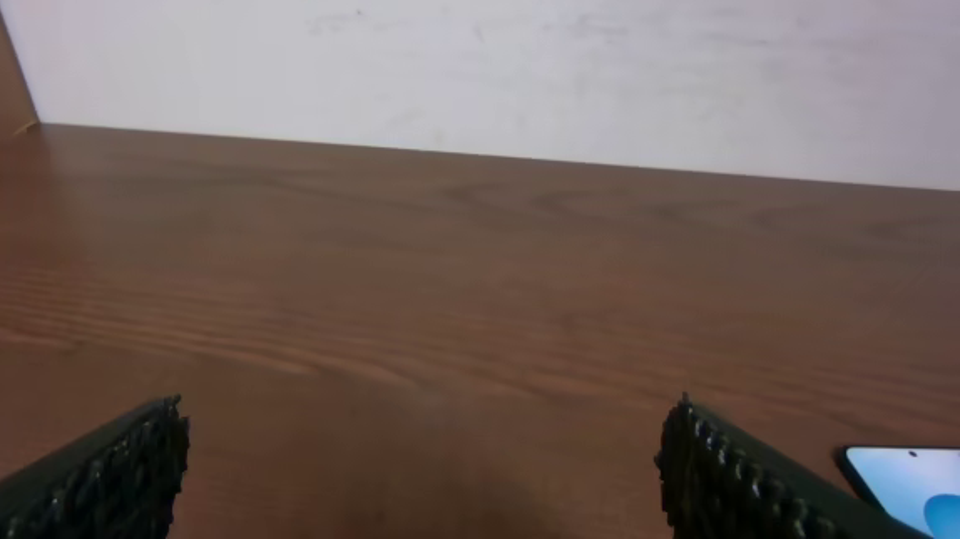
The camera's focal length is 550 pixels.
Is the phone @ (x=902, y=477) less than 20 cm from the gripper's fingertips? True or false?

False.

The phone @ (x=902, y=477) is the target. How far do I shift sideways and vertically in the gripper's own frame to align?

Right 23.5 cm, down 15.2 cm.

